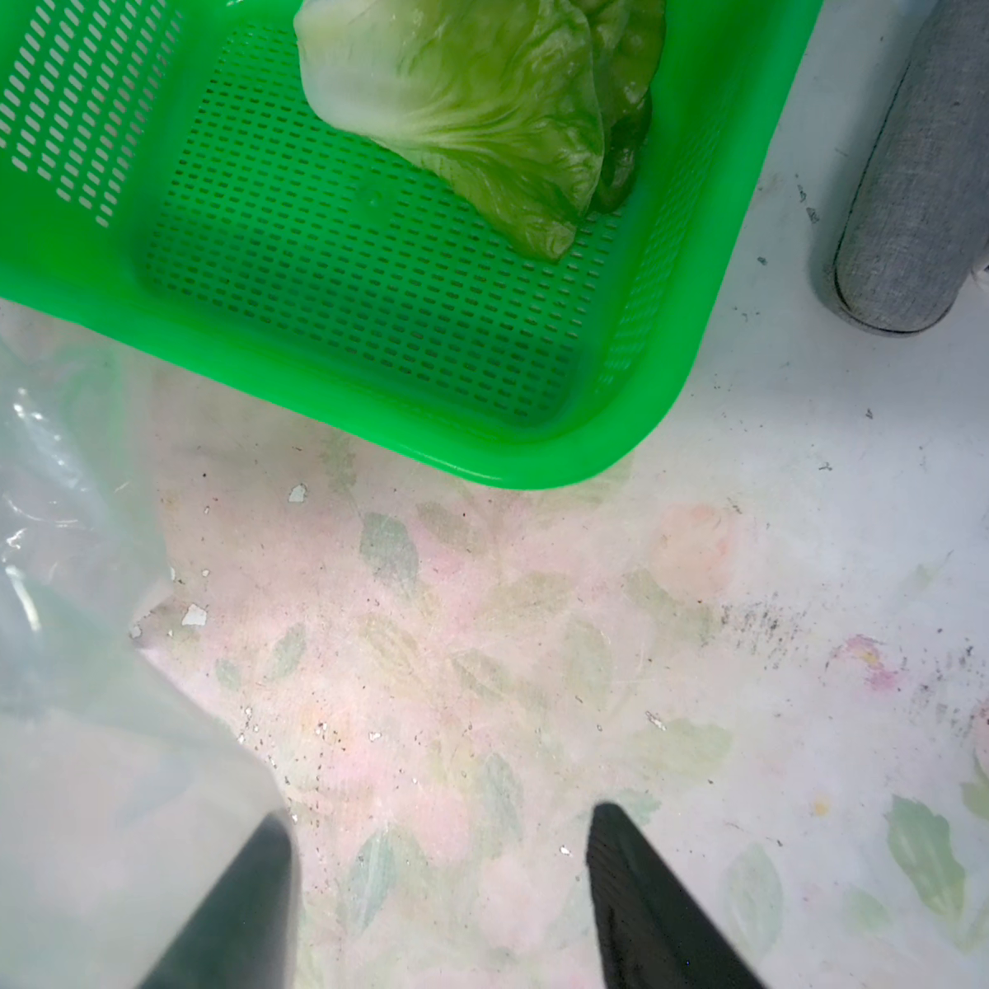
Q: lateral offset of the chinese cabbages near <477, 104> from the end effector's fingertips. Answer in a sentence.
To be in line with the chinese cabbages near <477, 104>, the fingertips should slide 1.8 cm to the right.
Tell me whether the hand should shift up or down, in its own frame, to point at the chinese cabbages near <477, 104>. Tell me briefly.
It's up in the gripper's frame.
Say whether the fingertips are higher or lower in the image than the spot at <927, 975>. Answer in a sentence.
In the image, the fingertips appear higher than the spot at <927, 975>.
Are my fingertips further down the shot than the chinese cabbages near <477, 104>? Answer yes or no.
Yes.
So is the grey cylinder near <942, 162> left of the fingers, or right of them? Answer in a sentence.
To bring the tool in line with the grey cylinder near <942, 162>, nudge it right.
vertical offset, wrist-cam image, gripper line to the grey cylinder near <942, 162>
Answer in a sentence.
In the eye-in-hand camera, the up/down gap between the gripper's aim and the grey cylinder near <942, 162> is 10.8 cm up.
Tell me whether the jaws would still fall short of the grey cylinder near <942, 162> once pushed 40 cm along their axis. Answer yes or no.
No.
